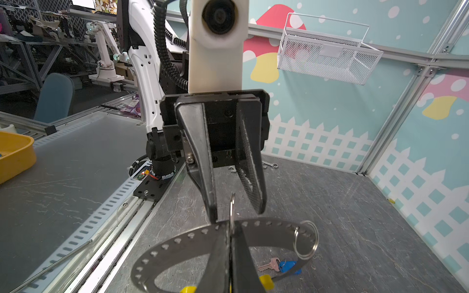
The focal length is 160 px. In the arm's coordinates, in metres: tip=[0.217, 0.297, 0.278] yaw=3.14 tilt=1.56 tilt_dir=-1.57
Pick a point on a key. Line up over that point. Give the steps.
Key: pixel (272, 265)
Where the gripper would land: below the picture
Error right in the picture ≈ 0.137 m
Error up in the picture ≈ 0.127 m
Picture right, in the arm's axes = (cos(yaw), sin(yaw)) = (cos(3.14), sin(3.14)) = (-1.000, 0.002)
Picture up, in the arm's axes = (-sin(yaw), cos(yaw)) = (-0.002, -1.000)
Move = error right × picture right + error up × picture up = 0.137 × (-1.000, 0.002) + 0.127 × (-0.002, -1.000) = (-0.137, -0.127) m
Goal = tip + move = (0.217, 0.297) + (-0.137, -0.127) = (0.080, 0.170) m
Distance to move = √((-0.137)² + (-0.127)²) = 0.187 m
Lined up already (within 0.02 m)? 0.187 ≥ 0.02, so no
